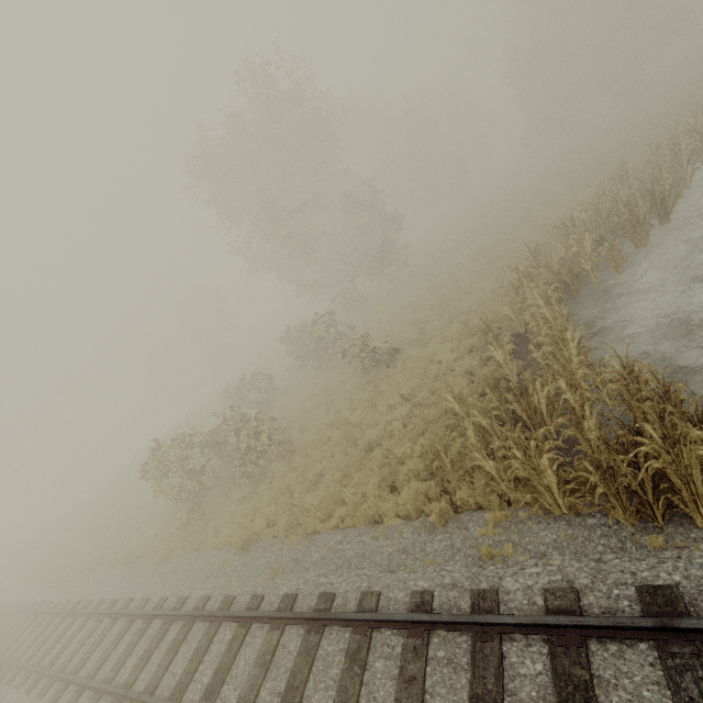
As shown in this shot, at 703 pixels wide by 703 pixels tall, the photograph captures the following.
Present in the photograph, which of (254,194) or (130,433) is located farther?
(130,433)

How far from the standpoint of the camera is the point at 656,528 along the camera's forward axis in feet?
15.5

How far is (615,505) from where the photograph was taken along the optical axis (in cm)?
475

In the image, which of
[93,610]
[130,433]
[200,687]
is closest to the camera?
[200,687]

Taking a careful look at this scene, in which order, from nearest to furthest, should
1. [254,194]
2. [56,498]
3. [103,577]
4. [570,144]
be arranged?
[103,577] < [254,194] < [570,144] < [56,498]

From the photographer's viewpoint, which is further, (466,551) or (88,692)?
(88,692)

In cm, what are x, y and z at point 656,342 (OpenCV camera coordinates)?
(718, -22, 828)

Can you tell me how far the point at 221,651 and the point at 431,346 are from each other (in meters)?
10.8

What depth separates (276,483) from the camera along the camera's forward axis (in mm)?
11852

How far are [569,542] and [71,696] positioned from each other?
476 inches

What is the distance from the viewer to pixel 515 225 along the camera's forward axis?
2148 cm

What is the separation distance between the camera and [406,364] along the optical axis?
13.8 meters

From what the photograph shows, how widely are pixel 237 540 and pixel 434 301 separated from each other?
1389 cm

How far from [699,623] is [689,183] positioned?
16535 mm

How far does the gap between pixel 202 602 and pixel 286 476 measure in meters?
4.63

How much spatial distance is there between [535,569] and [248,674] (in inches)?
210

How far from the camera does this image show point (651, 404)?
5746mm

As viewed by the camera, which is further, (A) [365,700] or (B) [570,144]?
(B) [570,144]

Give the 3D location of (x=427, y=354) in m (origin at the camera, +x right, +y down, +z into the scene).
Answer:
(3.06, 0.11, 14.09)

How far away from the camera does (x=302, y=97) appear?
24203 millimetres

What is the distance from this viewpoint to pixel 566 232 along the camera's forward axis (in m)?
13.1
